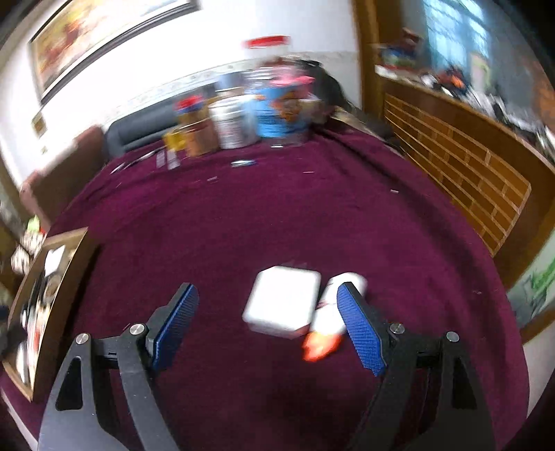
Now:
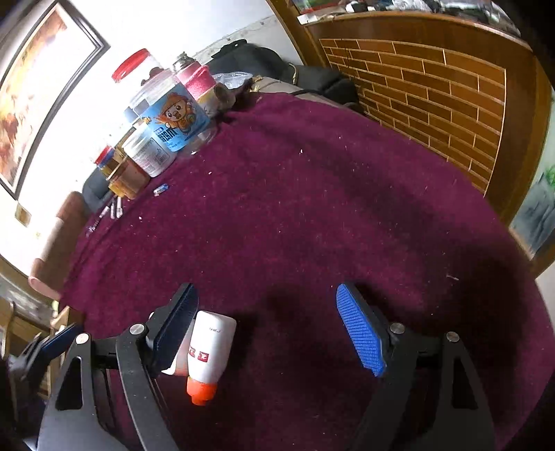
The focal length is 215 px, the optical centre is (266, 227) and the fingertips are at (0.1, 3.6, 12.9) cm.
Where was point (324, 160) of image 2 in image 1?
[406, 200]
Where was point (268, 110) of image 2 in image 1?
[366, 146]
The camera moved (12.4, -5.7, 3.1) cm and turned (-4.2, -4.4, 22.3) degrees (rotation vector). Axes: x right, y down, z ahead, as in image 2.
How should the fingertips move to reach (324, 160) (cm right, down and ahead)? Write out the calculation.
Match in image 1: (406, 200)
Lens distortion: too large to triangulate
Estimated depth ≈ 17.7 cm
Right of the camera ≈ 5.0 cm
Down from the camera ≈ -5.9 cm
Offset = (right, down, depth) - fingertips = (5.0, -5.9, 17.7) - (0.1, 3.6, 12.9) = (4.9, -9.5, 4.8) cm
Would the fingertips close on that exact spot? no
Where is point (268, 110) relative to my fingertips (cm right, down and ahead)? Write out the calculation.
Match in image 1: (366, 146)
Lens distortion: too large to triangulate
Estimated depth ≈ 26.5 cm
Right of the camera ≈ 0.3 cm
Down from the camera ≈ -16.1 cm
Offset = (right, down, depth) - fingertips = (0.3, -16.1, 26.5) - (0.1, 3.6, 12.9) = (0.2, -19.7, 13.6) cm
Would the fingertips close on that exact spot? no
